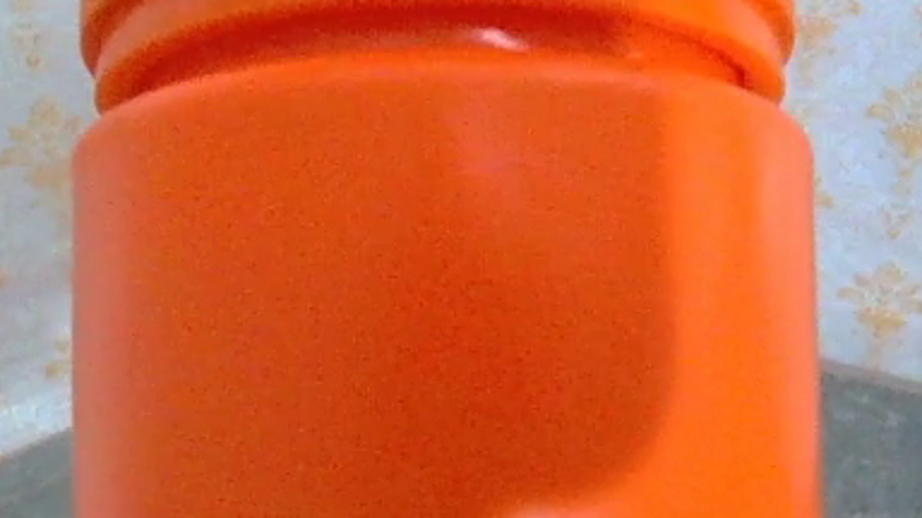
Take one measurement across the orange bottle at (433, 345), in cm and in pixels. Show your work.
Real size ≈ 4.7 cm
Opposite edges: (75, 345), (815, 345)
Size in the image = 815 − 75 = 740 px
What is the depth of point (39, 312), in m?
0.537
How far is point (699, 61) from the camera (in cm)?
5.8
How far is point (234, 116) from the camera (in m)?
0.050
